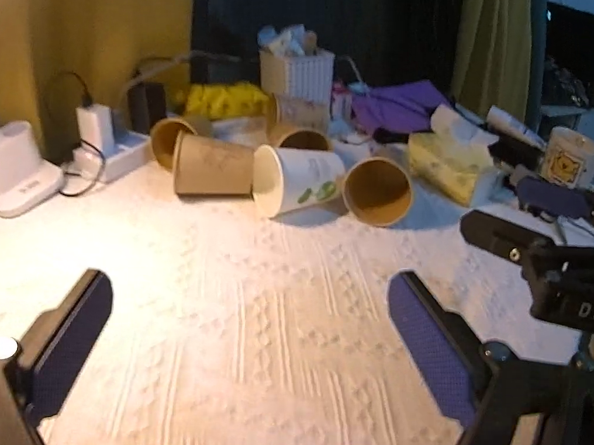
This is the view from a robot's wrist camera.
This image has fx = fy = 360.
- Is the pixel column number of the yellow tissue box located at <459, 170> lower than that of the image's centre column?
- No
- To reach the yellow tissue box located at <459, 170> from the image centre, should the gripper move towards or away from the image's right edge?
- Towards
